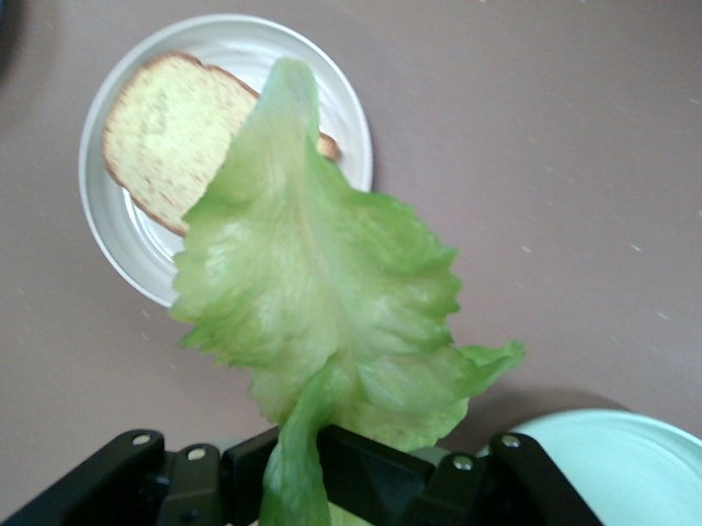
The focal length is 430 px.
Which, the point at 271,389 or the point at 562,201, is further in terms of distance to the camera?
the point at 562,201

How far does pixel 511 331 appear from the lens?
28.1 cm

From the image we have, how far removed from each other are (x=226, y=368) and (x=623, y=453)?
0.267 metres

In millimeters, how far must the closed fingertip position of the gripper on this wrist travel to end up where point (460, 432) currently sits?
152

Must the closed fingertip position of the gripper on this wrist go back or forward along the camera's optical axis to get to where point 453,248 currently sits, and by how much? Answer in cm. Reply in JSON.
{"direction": "forward", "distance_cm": 12.1}

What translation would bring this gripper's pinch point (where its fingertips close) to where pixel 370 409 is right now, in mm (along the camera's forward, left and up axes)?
(-30, -16, 14)

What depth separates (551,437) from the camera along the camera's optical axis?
0.866 feet

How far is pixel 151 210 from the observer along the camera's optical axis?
0.286m

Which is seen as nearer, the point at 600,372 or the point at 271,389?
the point at 271,389

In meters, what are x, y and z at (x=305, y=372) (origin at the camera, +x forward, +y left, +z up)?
(0.130, 0.015, -0.033)

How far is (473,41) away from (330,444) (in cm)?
27.8

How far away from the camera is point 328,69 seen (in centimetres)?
27.2

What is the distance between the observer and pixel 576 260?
277mm

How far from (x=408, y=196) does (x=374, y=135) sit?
0.049 meters

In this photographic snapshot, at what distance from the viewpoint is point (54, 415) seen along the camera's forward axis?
31.6cm

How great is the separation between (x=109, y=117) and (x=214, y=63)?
81 millimetres

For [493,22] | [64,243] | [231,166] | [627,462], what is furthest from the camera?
[64,243]

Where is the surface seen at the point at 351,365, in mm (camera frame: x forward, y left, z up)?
(132, 1, -31)

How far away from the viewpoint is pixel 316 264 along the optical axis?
127 millimetres

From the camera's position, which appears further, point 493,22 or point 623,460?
point 493,22

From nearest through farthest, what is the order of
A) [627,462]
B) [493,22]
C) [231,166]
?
1. [231,166]
2. [627,462]
3. [493,22]

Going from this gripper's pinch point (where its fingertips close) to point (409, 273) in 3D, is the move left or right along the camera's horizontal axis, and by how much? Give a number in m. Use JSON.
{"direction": "right", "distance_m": 0.027}

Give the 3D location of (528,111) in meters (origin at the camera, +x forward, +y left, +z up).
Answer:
(0.282, -0.116, 0.103)

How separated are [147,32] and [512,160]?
27.9 cm

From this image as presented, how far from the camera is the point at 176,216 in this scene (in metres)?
0.284

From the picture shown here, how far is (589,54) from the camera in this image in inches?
10.96

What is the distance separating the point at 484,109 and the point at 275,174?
211 mm
